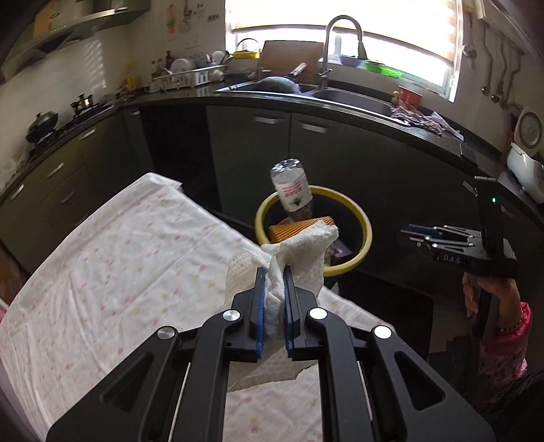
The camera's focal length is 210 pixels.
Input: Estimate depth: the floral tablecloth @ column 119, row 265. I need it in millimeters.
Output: 265 millimetres
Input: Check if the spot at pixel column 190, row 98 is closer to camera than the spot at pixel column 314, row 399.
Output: no
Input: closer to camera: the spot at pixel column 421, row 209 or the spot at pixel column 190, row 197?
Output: the spot at pixel column 421, row 209
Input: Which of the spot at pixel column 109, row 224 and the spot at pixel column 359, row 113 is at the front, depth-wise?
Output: the spot at pixel column 109, row 224
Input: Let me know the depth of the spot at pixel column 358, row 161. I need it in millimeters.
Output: 638 millimetres
